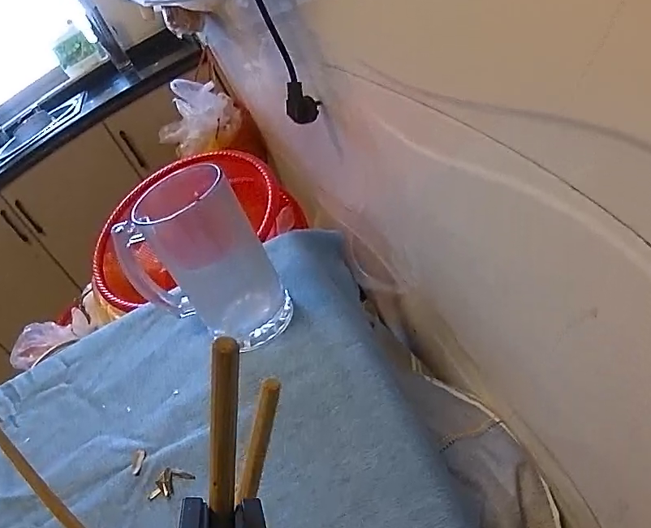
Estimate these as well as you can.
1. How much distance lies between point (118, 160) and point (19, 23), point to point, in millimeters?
858 mm
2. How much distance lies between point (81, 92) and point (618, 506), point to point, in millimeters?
1815 mm
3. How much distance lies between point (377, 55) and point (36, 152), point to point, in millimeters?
1196 mm
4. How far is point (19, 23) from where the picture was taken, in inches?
58.6 in
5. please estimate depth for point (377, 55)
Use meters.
0.371 m
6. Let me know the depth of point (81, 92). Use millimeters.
1546 mm
